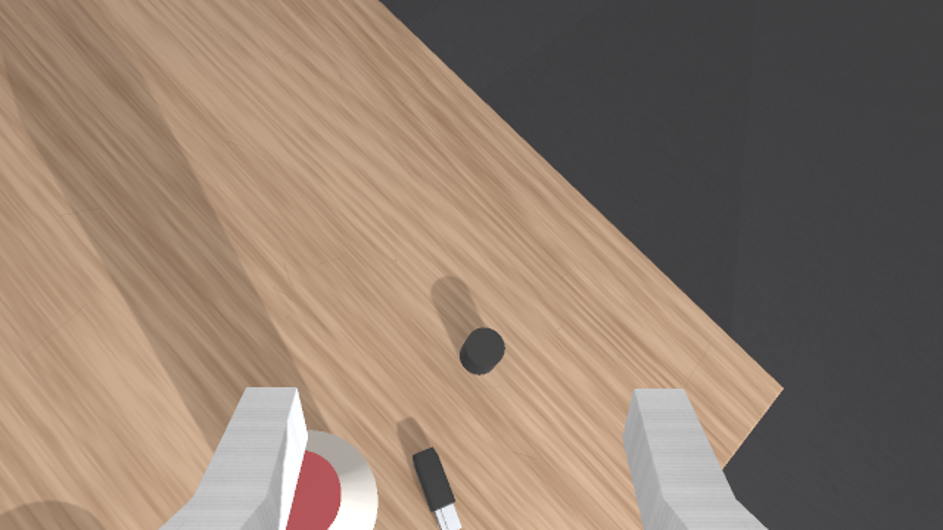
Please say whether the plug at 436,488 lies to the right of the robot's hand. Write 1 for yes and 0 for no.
0

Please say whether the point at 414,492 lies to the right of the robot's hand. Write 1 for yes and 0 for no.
0

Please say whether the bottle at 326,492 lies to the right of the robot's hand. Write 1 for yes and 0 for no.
0

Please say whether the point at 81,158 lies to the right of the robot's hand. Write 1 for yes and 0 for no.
0

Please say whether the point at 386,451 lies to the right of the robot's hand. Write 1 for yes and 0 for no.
0

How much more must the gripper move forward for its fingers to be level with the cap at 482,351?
About 0.22 m along the axis.

